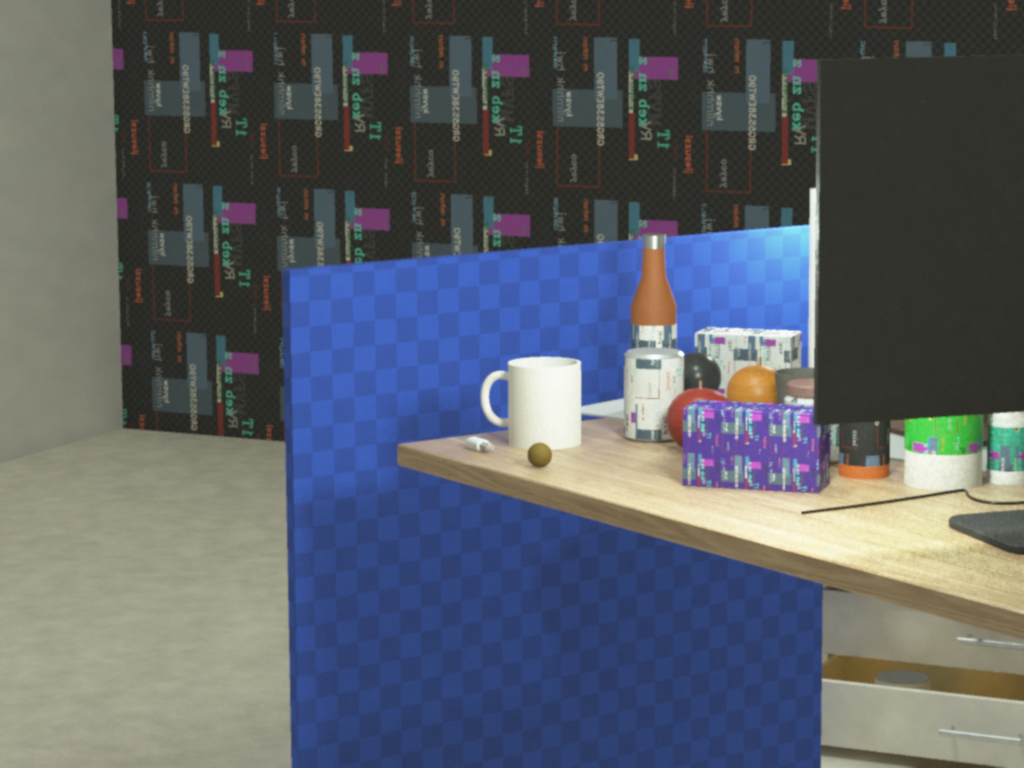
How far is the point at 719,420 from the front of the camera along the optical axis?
10.688ft

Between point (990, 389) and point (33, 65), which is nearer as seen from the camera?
point (990, 389)

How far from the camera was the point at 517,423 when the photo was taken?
3.527 meters

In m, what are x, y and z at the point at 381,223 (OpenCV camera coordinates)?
(-0.319, -0.392, 7.041)

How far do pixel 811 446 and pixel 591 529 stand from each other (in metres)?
0.865

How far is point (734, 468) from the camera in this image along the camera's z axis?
3260 millimetres

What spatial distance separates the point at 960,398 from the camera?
2.950m

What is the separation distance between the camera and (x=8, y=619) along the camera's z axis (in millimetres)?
5410

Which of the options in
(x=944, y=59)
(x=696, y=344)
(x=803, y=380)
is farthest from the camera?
(x=696, y=344)

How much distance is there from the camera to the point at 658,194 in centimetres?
671.0

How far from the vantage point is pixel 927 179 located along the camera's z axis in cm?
290.1

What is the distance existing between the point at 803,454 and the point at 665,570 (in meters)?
0.932

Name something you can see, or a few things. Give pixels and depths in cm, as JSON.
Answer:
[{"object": "ball", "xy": [539, 455], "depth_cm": 338.5}, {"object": "plug", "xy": [479, 444], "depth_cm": 350.2}]

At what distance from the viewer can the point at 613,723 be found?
13.516ft

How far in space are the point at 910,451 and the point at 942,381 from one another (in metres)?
0.337

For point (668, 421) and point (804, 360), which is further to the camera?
point (804, 360)

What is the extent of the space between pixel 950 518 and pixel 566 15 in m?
3.847

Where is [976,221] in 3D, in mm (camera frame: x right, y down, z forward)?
(472, -165, 2926)
